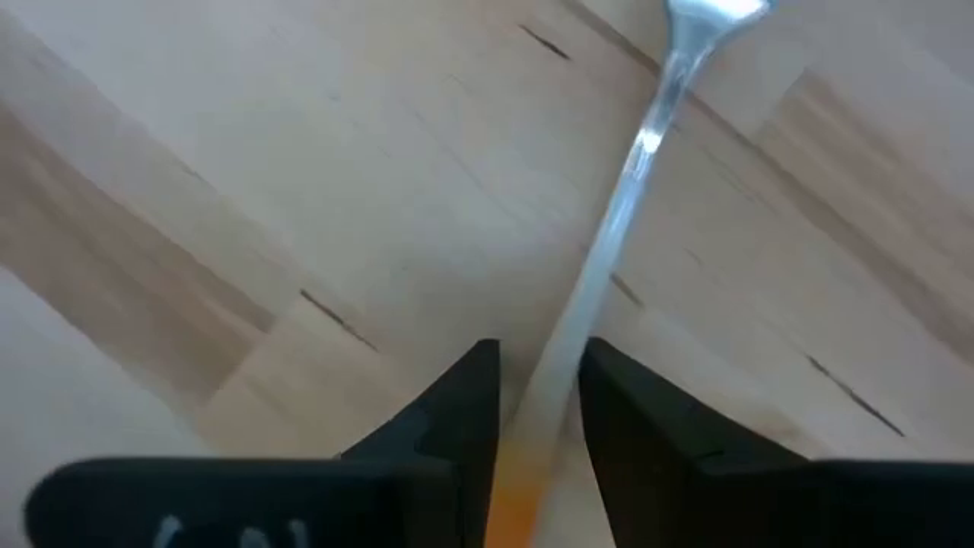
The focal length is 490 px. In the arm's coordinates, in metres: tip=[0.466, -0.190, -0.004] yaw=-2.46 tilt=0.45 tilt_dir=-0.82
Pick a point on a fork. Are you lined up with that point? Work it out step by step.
Fork: at (609, 267)
Going straight down, the gripper lands at: (539, 360)
Gap right in the image ≈ 0.015 m
Gap up in the image ≈ 0.020 m
Image right, in the arm's axes = (cos(yaw), sin(yaw)) = (cos(-2.46), sin(-2.46)) = (-0.777, -0.630)
Image up, in the arm's axes = (-sin(yaw), cos(yaw)) = (0.630, -0.777)
Move = gap right × image right + gap up × image up = 0.015 × (-0.777, -0.630) + 0.020 × (0.630, -0.777) = (0.001, -0.025) m
Target = tip + move = (0.466, -0.190) + (0.001, -0.025) = (0.467, -0.215) m
Distance to move = √(0.001² + (-0.025)²) = 0.025 m
Lined up (within 0.02 m)? 0.025 ≥ 0.02, so no
